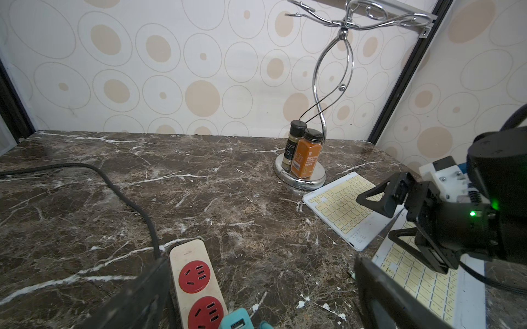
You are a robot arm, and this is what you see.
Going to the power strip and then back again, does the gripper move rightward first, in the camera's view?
no
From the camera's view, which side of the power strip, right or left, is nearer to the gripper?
right
